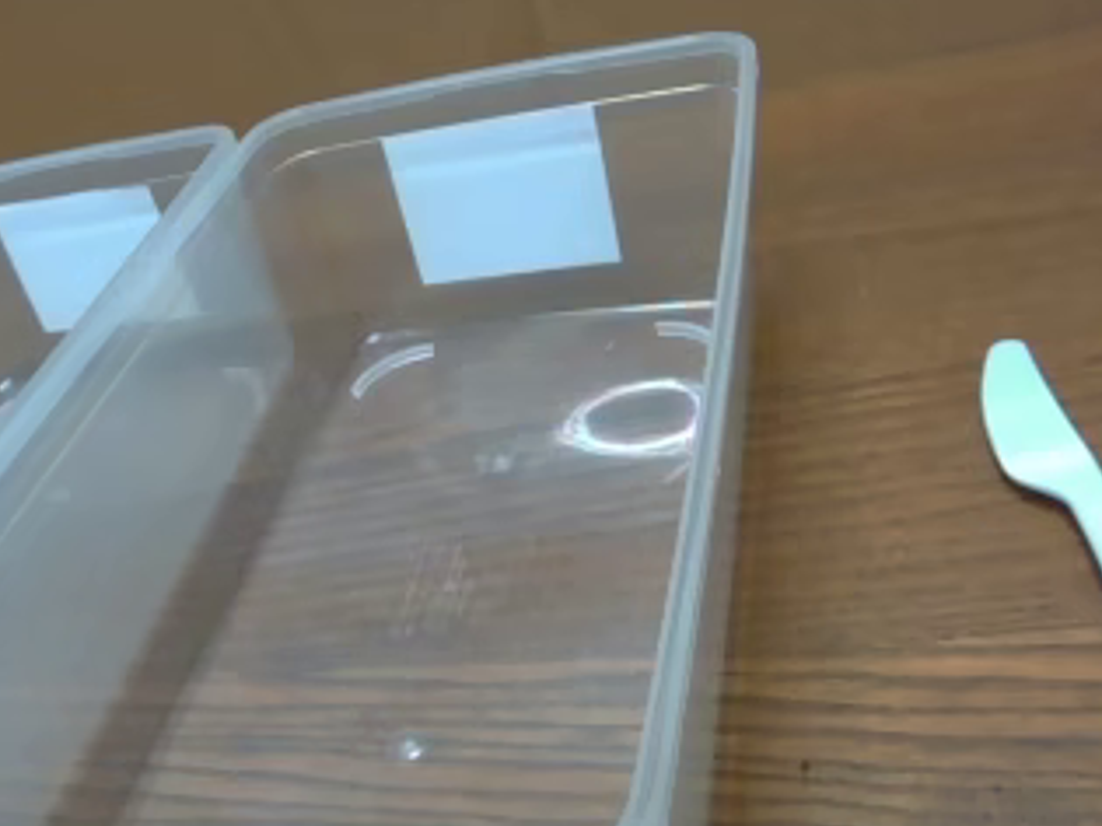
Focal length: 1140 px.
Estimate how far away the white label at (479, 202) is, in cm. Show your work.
Actual size ≈ 8.0 cm
Edges: (404, 215), (608, 181)
Apparent size = √((608 − 404)² + (215 − 181)²) = 207 px
Depth = focal length × actual size ÷ apparent size = 1140 × 8.0 ÷ 207 = 44.1 cm
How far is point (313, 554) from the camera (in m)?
0.384
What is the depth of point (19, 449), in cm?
29.9
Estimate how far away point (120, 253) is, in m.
0.485
